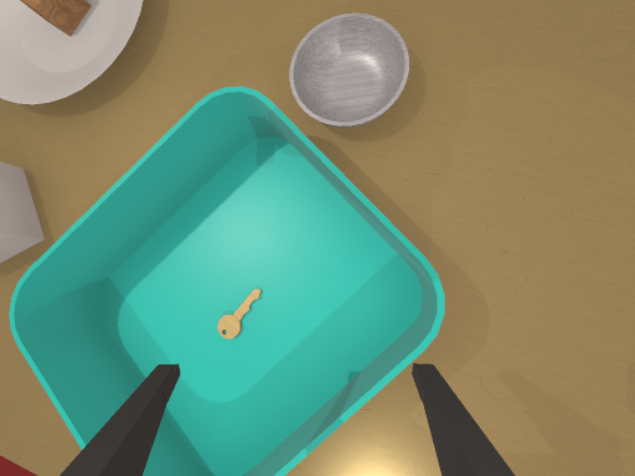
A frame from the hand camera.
The camera sees the key located at x=236, y=317 at a depth of 27.6 cm.
The distance from the plate located at x=57, y=55 to the surface at x=509, y=1 is 40.2 cm.
The direct distance between the key located at x=236, y=317 and the bowl located at x=349, y=70 works out to 21.6 cm.
The distance between the lens and the plate located at x=57, y=55 is 34.2 cm.
The actual distance between the surface at x=212, y=220 and the bin located at x=200, y=267 is close to 4.0 cm.
Seen from the camera, the surface at x=284, y=418 lies at a depth of 26.4 cm.
